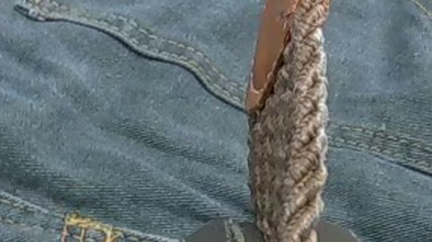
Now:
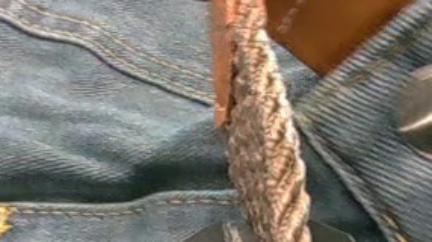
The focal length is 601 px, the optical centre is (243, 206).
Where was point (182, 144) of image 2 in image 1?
hidden
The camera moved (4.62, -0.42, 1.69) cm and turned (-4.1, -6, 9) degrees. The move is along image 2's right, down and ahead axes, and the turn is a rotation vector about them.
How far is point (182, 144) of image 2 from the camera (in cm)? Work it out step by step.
Match in image 1: hidden, so can't triangulate
Depth by eye ≈ 17.3 cm
